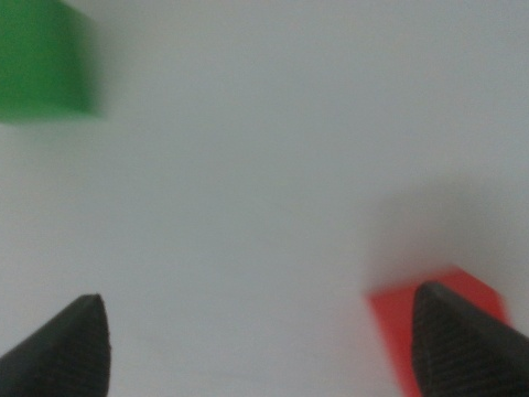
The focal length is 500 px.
For the tool tip to get to the green cube at (10, 56), move it ten centimetres left, five centimetres up and eleven centimetres forward.
The gripper's remaining advance to be level with the red cube at (397, 317) is ten centimetres.
The side offset from the fingertips to the red cube at (397, 317) works out to six centimetres right.
